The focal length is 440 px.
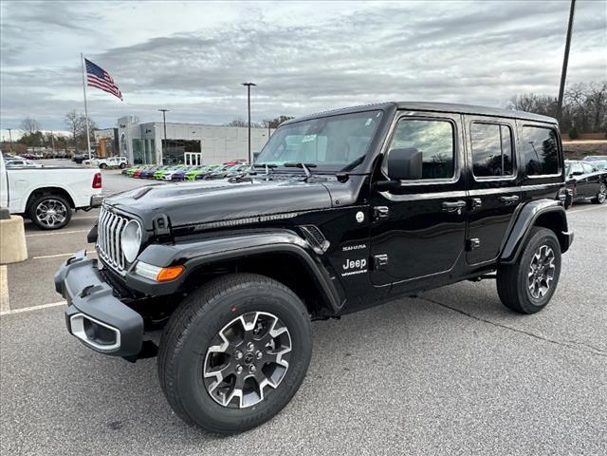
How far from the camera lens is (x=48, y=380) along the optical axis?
3.17m

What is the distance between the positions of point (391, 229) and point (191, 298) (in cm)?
147

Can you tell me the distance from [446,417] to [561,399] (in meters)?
0.82

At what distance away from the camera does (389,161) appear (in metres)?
2.92

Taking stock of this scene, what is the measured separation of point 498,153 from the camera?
387 cm

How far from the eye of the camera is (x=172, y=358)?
2295 mm

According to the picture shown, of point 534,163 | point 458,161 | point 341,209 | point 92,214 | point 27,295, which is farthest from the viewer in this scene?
point 92,214

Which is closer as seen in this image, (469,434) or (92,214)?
(469,434)

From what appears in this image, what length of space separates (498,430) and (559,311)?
2431mm

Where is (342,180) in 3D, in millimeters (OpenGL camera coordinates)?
(267, 318, -2965)

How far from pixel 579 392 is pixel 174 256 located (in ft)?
9.01

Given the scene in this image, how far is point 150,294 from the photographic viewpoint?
2252 millimetres

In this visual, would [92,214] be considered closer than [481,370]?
No

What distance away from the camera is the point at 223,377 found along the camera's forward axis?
2.48 metres

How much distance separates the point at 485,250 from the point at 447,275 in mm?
502

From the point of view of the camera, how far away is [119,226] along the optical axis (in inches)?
106

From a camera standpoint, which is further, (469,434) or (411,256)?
(411,256)

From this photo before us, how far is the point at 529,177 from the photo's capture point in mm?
4133

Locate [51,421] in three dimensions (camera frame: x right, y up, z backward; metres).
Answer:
(-1.54, -1.18, -2.68)

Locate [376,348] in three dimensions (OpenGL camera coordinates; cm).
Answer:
(61, -100, -366)

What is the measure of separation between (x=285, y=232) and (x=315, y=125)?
1.42m

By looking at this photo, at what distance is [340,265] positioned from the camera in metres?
2.89

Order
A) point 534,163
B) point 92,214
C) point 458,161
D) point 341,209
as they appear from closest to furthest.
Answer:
point 341,209
point 458,161
point 534,163
point 92,214
